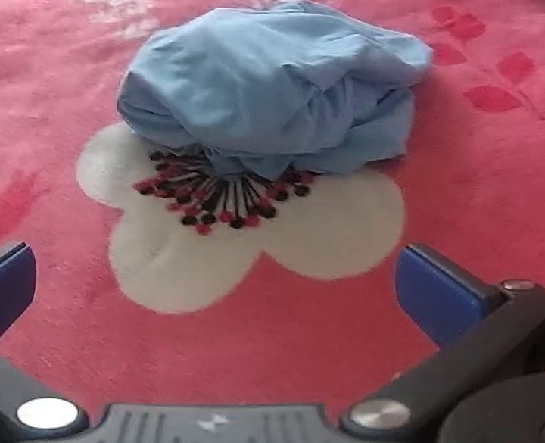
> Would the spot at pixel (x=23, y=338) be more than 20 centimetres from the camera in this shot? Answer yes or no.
yes
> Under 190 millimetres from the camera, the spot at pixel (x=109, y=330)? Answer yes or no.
no
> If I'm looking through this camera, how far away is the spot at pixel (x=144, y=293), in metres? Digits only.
0.315
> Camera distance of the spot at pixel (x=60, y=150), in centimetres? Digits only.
41.8
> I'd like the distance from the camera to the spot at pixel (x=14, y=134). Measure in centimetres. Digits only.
43.9
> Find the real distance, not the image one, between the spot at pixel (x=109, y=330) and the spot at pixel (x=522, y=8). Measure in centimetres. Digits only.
54.0
